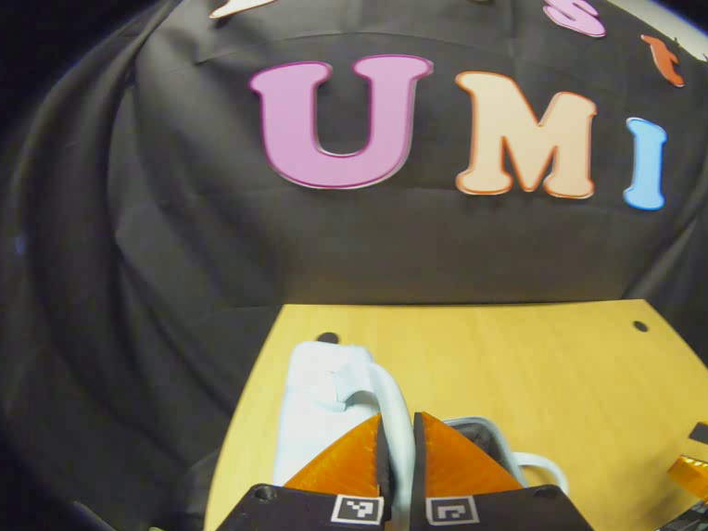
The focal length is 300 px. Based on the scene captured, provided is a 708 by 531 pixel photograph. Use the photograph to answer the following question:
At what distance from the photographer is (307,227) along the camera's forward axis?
0.61m

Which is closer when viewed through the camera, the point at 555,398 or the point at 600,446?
the point at 600,446

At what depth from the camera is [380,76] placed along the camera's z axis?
0.43 metres

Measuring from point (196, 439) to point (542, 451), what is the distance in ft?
3.08

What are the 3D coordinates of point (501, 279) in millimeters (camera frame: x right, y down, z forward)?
(354, 33, 649)

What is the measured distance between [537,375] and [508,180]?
45.2cm

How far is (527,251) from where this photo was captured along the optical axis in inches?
23.73

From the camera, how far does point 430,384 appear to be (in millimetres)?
482

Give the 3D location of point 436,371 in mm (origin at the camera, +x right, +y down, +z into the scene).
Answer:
(151, 226, 510)

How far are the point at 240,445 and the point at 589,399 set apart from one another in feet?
2.10

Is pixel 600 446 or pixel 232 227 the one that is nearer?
pixel 600 446

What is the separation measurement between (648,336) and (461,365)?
56.4cm

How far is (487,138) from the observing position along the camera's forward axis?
479 millimetres

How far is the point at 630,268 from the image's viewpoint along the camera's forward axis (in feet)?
1.93

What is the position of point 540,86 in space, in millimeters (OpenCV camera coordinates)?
(353, -443, 416)

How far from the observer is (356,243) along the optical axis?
2.038 feet

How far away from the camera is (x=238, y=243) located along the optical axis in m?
0.64

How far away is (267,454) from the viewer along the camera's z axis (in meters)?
0.37

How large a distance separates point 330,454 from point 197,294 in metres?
0.73

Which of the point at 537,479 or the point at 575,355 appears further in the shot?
the point at 575,355

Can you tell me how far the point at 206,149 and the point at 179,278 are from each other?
36.3cm

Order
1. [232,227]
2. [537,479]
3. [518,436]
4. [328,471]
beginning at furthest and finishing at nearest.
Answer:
[232,227] > [518,436] > [537,479] > [328,471]

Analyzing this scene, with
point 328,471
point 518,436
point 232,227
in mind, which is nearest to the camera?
point 328,471
